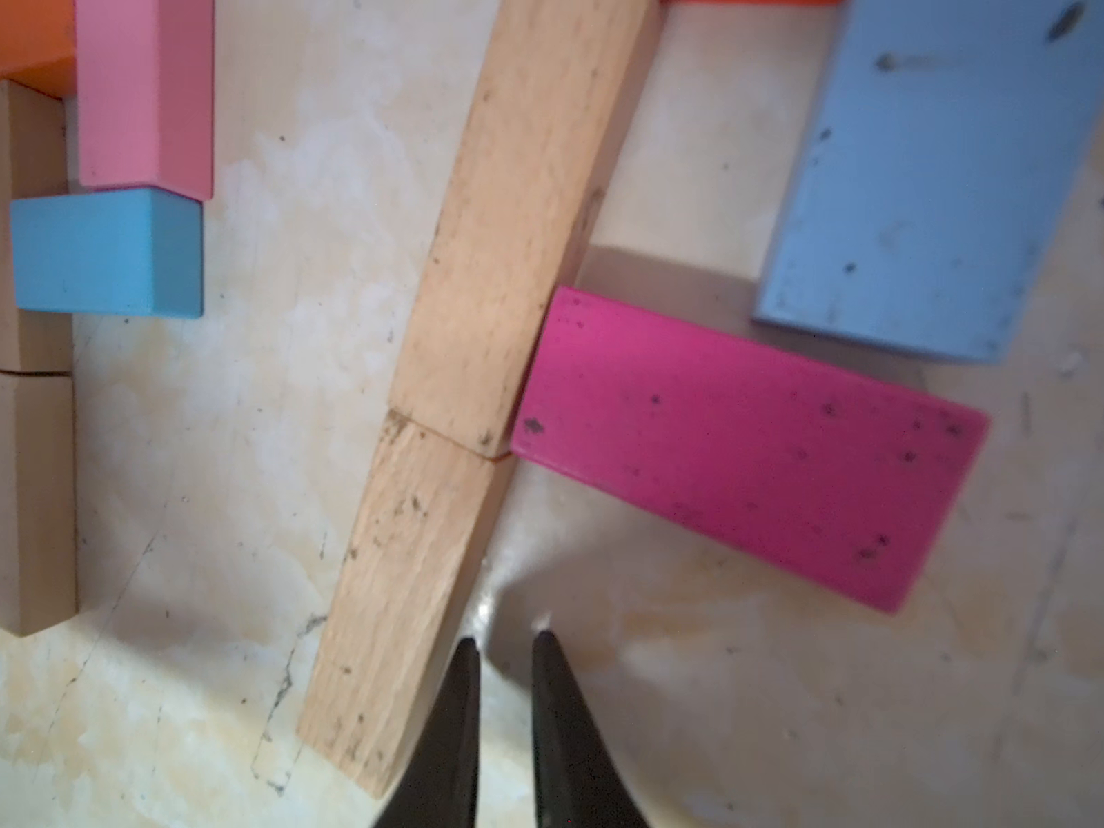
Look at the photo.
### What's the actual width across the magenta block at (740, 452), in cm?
About 3cm.

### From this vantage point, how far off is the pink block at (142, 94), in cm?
About 11cm.

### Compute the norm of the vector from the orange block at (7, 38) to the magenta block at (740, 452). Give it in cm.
About 20cm.

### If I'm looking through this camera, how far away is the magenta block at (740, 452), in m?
About 0.07m.

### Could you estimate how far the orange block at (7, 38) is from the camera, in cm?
About 12cm.

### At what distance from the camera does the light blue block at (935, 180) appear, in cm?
About 6cm.

